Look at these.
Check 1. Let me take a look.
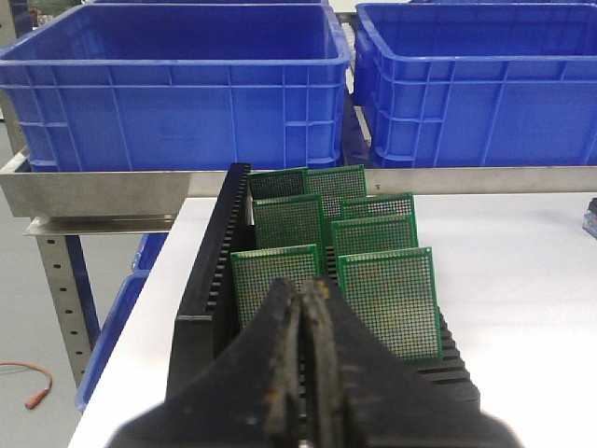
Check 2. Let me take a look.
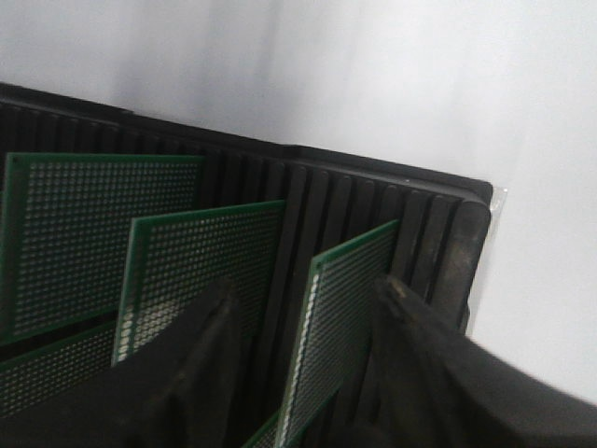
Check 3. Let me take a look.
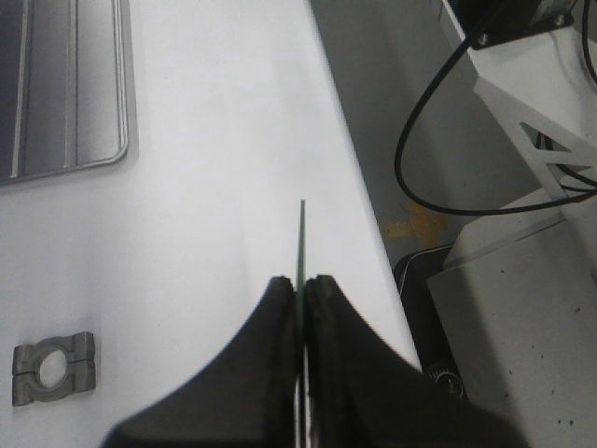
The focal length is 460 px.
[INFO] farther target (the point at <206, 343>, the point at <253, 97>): The point at <253, 97>
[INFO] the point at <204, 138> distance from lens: 390mm
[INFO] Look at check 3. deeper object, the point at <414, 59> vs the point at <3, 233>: The point at <414, 59>
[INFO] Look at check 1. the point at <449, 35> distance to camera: 822mm
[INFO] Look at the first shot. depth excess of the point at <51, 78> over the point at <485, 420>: 469mm
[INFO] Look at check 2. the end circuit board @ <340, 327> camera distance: 151mm
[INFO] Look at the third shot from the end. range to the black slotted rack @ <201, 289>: 274mm
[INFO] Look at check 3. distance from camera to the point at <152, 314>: 331mm
